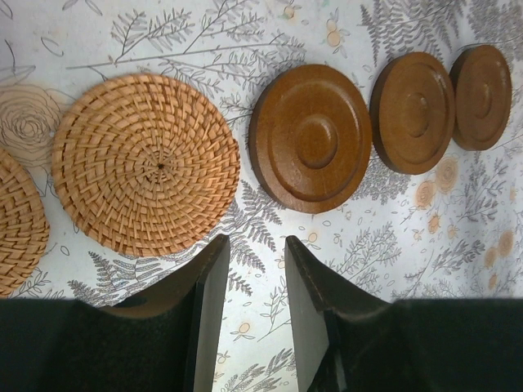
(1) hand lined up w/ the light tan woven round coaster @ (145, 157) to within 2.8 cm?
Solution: No
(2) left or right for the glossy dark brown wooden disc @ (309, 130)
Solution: Right
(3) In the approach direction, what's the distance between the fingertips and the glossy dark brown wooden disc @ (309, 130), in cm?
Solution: ~11.0 cm
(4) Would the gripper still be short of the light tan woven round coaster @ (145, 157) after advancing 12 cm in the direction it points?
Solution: No
